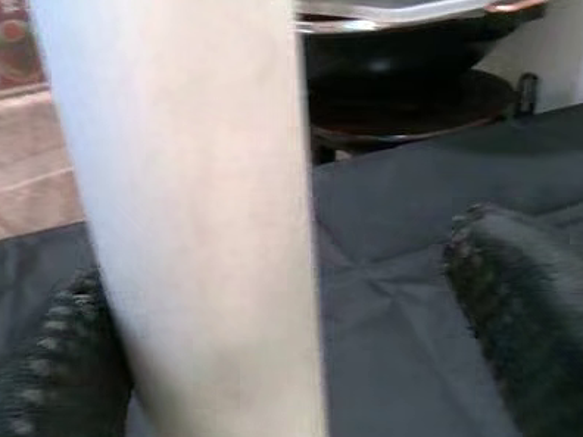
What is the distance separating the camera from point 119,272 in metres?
0.080

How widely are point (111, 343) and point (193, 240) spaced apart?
0.077 ft

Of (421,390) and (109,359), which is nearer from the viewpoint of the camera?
(109,359)

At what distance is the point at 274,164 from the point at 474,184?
532 mm

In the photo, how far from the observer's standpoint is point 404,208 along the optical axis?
529mm

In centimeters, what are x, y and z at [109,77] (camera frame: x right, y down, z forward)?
(-2.1, -1.6, 6.9)

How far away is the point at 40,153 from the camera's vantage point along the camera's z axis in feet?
2.523

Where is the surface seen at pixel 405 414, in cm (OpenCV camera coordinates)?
(6.2, 10.7, 32.4)

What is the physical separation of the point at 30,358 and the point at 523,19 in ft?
2.363

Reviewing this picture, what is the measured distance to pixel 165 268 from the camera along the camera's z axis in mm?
76

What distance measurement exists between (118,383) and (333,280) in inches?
13.70

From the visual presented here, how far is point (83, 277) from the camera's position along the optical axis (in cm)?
9.4

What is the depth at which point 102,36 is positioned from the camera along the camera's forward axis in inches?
2.64

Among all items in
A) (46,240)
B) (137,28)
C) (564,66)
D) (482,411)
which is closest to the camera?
(137,28)

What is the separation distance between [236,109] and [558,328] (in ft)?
0.148

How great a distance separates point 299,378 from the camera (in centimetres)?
8.8

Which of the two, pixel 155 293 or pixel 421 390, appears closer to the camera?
pixel 155 293

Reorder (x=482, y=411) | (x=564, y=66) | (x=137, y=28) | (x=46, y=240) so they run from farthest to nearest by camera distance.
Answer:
1. (x=564, y=66)
2. (x=46, y=240)
3. (x=482, y=411)
4. (x=137, y=28)

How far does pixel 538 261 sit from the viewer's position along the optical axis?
3.15 inches

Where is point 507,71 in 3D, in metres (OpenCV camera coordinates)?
(0.291, -0.199, 0.854)

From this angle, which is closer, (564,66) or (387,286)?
(387,286)

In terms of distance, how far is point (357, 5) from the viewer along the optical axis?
0.771 meters
